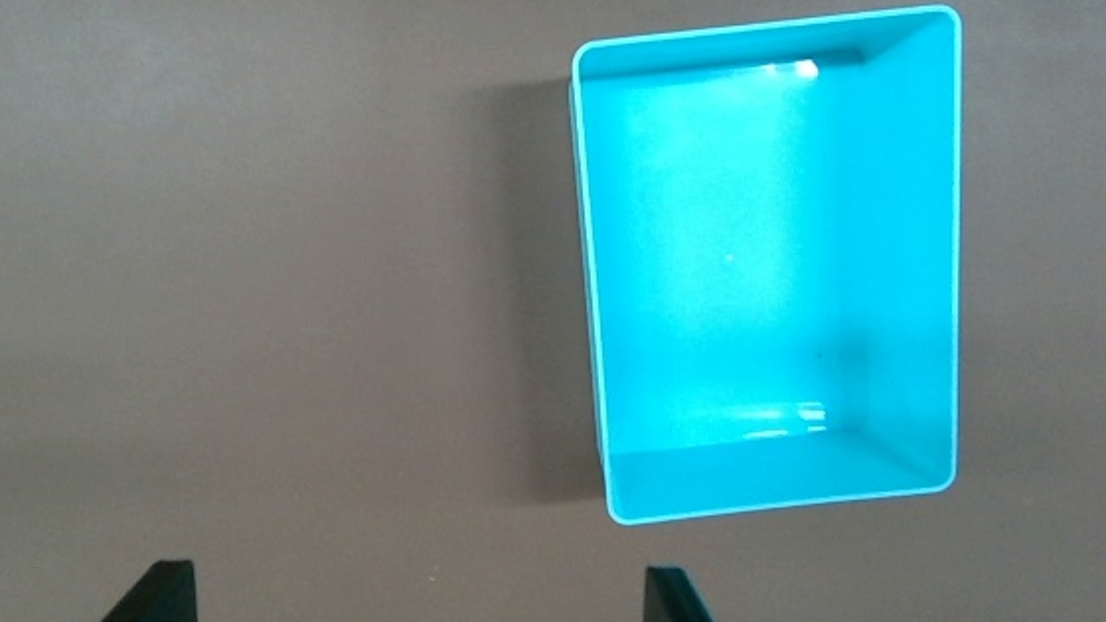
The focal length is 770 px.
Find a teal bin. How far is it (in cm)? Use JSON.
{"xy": [771, 168], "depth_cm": 58.7}
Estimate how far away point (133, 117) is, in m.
0.577
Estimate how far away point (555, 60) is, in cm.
57.2
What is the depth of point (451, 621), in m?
0.655
